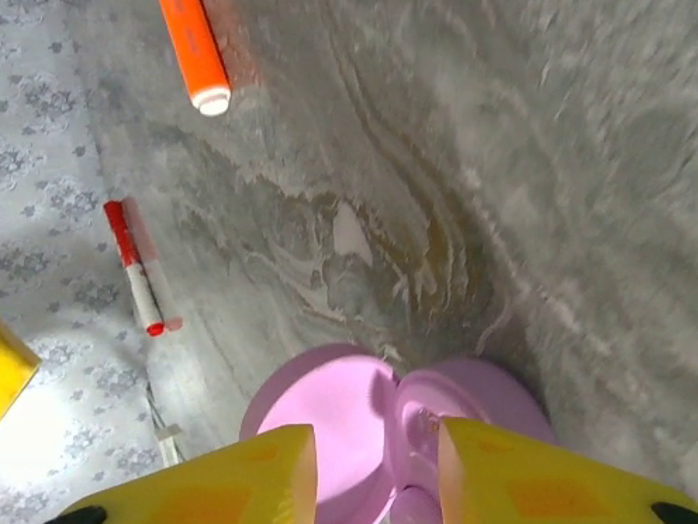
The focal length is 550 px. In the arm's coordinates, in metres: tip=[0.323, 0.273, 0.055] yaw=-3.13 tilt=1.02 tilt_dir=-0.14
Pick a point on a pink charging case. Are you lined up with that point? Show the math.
Pink charging case: pixel (325, 400)
Spot straight below the gripper: (503, 391)
Offset right in the image ≈ -0.030 m
Offset up in the image ≈ -0.010 m
Image right, in the arm's axes = (cos(yaw), sin(yaw)) = (cos(-3.13), sin(-3.13)) = (-1.000, -0.012)
Image up, in the arm's axes = (-sin(yaw), cos(yaw)) = (0.012, -1.000)
Move = offset right × image right + offset up × image up = -0.030 × (-1.000, -0.012) + (-0.010) × (0.012, -1.000) = (0.030, 0.010) m
New position = tip + move = (0.323, 0.273) + (0.030, 0.010) = (0.353, 0.283) m
Distance to move = √(0.030² + 0.010²) = 0.032 m
Lined up (within 0.02 m)? 0.032 ≥ 0.02, so no
